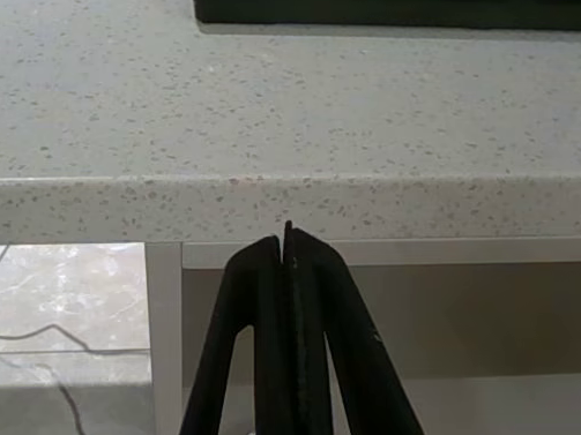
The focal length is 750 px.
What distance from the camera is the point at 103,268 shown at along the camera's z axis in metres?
1.382

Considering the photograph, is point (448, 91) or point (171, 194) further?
point (448, 91)

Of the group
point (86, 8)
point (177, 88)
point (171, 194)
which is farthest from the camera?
point (86, 8)

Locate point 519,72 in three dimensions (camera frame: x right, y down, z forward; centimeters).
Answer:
(12.5, -7.9, 43.3)

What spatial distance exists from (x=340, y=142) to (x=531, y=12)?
17.6cm

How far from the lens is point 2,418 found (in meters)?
1.131

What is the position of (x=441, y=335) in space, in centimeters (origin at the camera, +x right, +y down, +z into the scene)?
(15.5, 12.3, 77.6)

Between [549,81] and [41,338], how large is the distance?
1.043m

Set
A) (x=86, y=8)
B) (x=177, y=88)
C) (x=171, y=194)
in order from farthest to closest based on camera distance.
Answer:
(x=86, y=8) → (x=177, y=88) → (x=171, y=194)

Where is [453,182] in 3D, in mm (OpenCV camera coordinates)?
(75, -15, 357)

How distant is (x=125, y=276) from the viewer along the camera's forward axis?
1371mm

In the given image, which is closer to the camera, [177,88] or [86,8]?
[177,88]

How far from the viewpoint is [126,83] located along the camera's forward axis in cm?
38.9

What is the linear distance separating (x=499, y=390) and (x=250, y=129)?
0.474 meters

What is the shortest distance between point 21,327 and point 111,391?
21.9 centimetres

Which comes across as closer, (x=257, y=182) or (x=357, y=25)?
(x=257, y=182)

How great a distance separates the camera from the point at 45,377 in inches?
47.13

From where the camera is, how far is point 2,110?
36.4 centimetres

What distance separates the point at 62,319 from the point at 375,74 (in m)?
1.016

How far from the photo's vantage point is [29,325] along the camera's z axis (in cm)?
127.0

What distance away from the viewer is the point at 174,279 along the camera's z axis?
0.373 m

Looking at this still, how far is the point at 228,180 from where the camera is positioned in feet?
1.105

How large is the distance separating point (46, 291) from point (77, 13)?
976 mm
